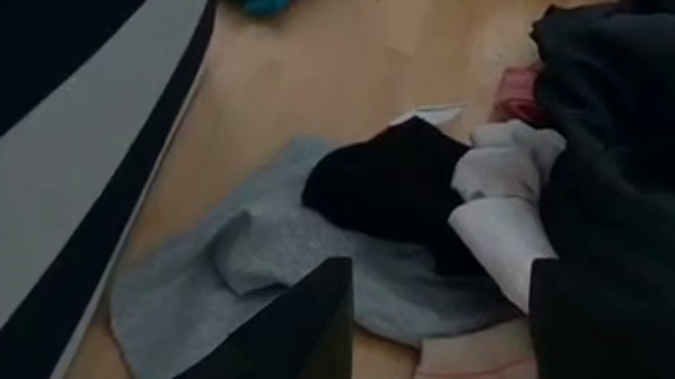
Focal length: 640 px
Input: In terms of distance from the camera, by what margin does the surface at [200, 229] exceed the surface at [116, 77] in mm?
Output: 98mm
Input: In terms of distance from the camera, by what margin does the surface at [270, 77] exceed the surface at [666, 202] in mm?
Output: 174mm
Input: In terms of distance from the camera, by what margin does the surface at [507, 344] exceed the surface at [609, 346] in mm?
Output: 195mm
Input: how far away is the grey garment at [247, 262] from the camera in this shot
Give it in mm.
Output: 300mm
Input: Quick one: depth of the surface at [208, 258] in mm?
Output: 308mm
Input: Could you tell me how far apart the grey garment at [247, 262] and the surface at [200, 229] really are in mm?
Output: 29mm
